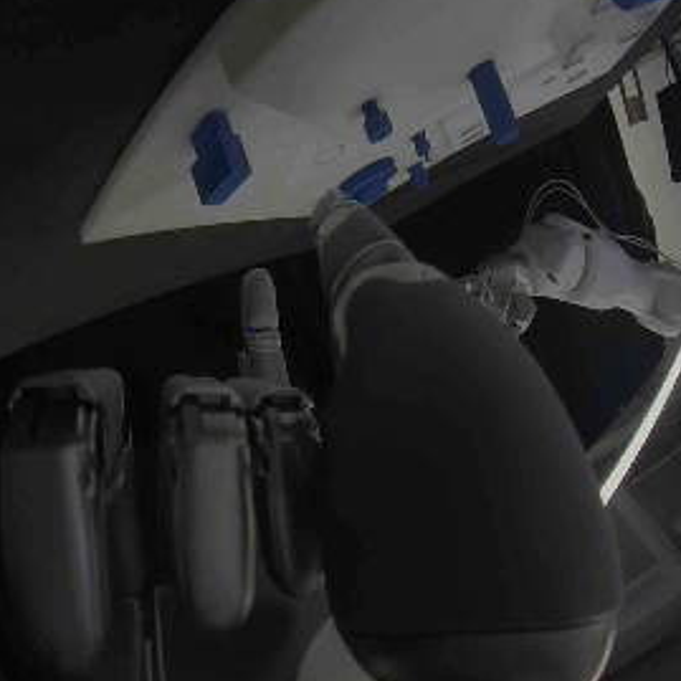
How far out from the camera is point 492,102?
15.7 cm

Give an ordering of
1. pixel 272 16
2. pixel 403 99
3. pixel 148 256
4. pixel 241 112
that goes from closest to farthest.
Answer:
pixel 272 16
pixel 241 112
pixel 403 99
pixel 148 256

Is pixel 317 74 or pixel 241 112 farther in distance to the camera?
pixel 241 112

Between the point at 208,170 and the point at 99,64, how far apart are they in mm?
54

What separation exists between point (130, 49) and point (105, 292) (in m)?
0.212

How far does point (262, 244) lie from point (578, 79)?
38.3 centimetres

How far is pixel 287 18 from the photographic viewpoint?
0.081 meters

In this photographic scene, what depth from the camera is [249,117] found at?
0.137 m

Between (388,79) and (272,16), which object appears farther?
(388,79)

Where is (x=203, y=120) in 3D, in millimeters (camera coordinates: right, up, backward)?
(-54, 71, -119)

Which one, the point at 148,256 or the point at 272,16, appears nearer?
the point at 272,16

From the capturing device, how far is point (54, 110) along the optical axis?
74 millimetres

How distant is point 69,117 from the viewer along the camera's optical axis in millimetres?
82

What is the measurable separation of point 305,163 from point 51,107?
0.167 meters

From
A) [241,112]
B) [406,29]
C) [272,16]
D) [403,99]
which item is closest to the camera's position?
[272,16]

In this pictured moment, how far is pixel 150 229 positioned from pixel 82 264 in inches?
2.00

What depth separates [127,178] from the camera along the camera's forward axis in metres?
0.125

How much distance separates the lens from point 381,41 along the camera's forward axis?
0.104m

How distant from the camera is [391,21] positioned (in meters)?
0.096

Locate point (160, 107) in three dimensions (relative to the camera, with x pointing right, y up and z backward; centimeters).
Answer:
(-6.5, 6.8, -10.2)

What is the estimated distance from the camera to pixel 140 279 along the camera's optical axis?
10.37 inches

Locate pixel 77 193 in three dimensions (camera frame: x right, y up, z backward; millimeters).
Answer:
(-115, 52, -117)

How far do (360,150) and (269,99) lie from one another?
15.6 cm
